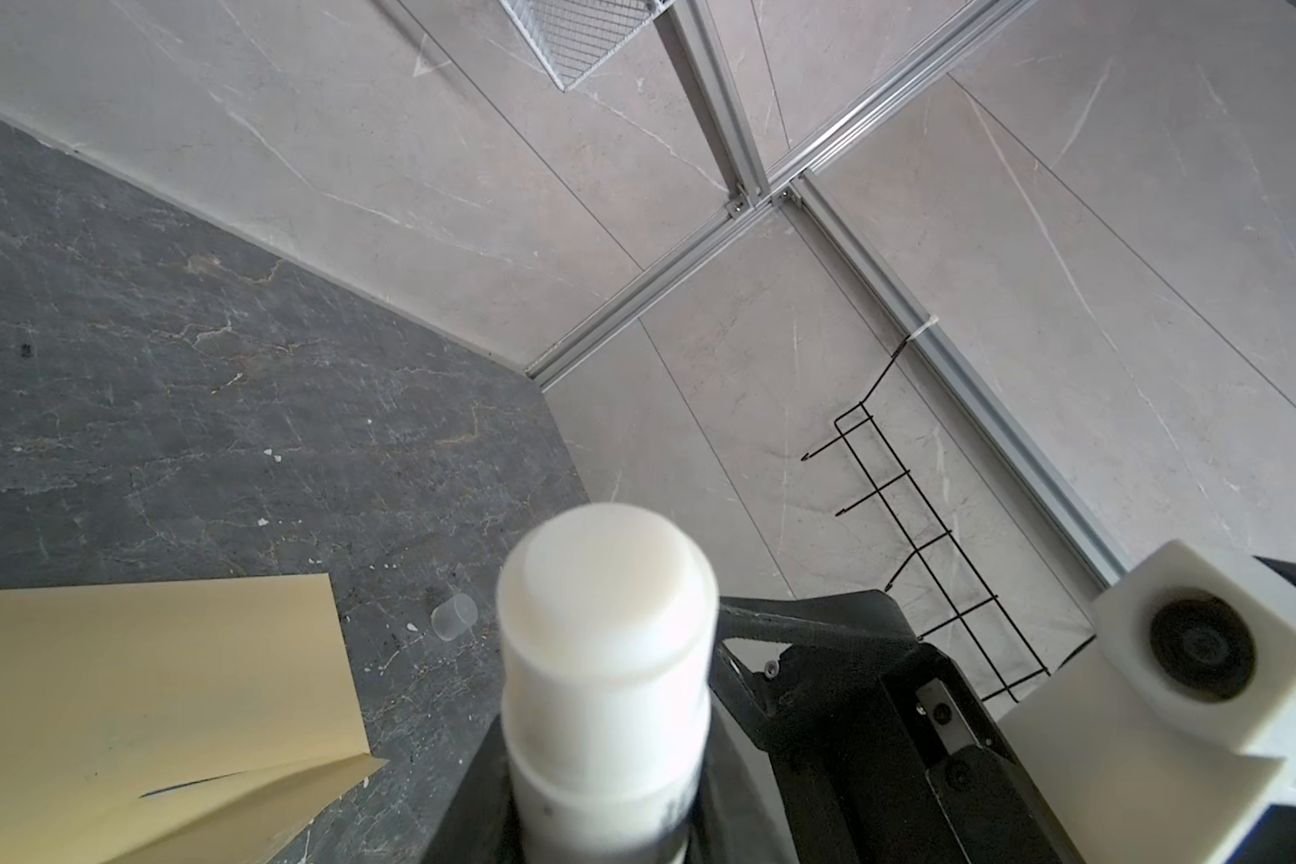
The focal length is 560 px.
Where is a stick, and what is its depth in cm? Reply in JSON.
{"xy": [609, 629], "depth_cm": 5.2}
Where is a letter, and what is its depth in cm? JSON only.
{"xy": [179, 789], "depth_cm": 24.9}
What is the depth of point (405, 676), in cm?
38.2
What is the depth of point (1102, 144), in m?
0.64
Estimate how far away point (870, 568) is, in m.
0.68
